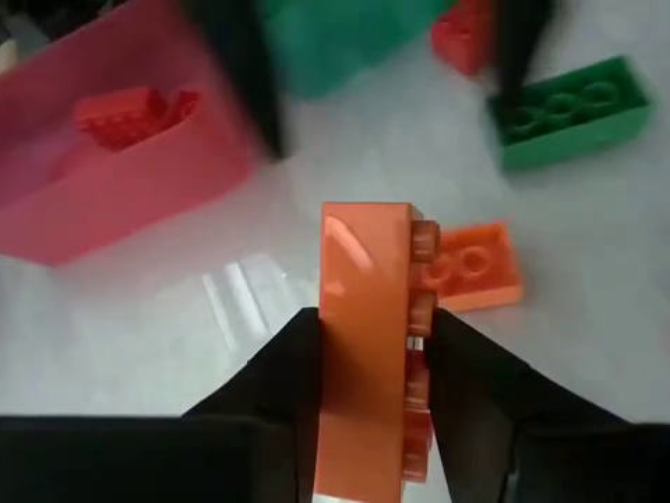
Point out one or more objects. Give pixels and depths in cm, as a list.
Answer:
- orange block (366,343): 9.1 cm

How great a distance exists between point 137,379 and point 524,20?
0.799 ft

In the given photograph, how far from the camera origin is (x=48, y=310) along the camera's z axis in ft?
0.940

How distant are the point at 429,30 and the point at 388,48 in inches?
1.09

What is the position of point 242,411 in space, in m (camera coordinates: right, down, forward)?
(-0.013, 0.022, 0.061)

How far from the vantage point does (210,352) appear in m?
0.238

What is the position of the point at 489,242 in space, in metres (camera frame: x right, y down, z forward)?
(0.065, -0.004, 0.193)

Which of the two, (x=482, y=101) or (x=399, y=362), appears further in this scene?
(x=482, y=101)

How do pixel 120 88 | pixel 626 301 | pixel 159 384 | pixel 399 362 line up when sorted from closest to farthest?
pixel 399 362 → pixel 626 301 → pixel 159 384 → pixel 120 88

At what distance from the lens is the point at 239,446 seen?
4.3cm

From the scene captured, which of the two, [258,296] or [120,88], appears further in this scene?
[120,88]

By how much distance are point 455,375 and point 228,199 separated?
0.225 meters

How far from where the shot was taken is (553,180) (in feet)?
0.721

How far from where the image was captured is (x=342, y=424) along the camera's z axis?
9.2 centimetres

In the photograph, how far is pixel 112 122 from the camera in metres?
0.305

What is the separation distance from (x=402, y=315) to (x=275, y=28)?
20.2 centimetres

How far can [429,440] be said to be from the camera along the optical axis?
0.306 feet

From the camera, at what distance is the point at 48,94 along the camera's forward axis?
1.060 feet
